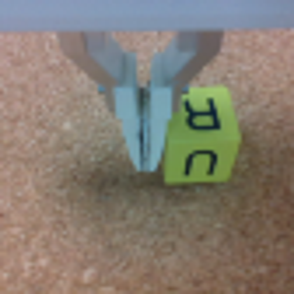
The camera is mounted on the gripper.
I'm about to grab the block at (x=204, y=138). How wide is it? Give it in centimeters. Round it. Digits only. 3
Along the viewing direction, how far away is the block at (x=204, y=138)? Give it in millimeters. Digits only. 161
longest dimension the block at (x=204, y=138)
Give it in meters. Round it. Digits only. 0.05
